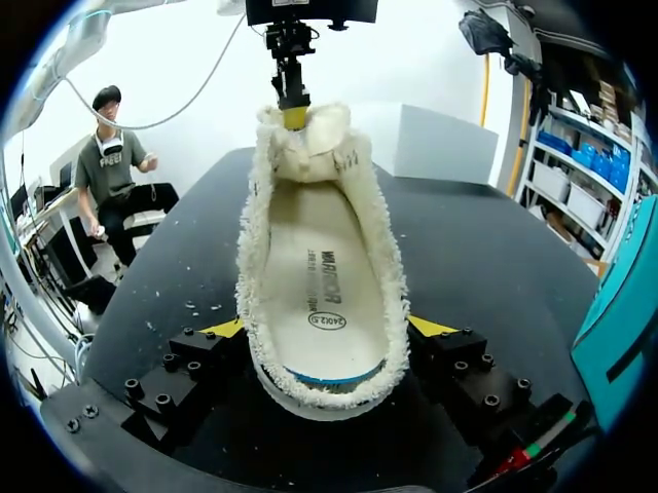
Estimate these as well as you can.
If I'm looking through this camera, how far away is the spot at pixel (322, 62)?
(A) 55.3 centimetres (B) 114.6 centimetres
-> (B)
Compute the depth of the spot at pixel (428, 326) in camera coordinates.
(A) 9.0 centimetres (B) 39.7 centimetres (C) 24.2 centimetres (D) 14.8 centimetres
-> (A)
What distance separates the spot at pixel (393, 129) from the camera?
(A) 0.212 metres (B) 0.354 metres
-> (B)
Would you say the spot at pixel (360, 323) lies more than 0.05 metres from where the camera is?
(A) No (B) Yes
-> (B)
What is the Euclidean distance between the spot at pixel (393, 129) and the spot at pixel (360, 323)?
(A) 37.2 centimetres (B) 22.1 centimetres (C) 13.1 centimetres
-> (A)
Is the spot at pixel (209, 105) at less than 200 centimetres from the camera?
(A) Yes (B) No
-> (A)
